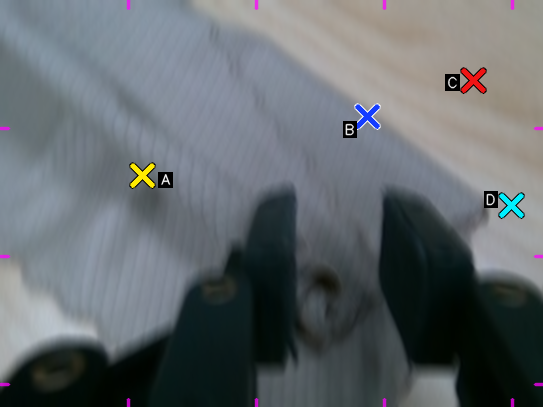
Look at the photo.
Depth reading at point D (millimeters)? 122
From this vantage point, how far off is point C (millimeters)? 143
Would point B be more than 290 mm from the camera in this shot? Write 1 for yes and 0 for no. 0
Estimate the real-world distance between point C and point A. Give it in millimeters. 117
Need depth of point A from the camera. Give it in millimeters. 113
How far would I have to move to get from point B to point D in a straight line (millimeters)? 53
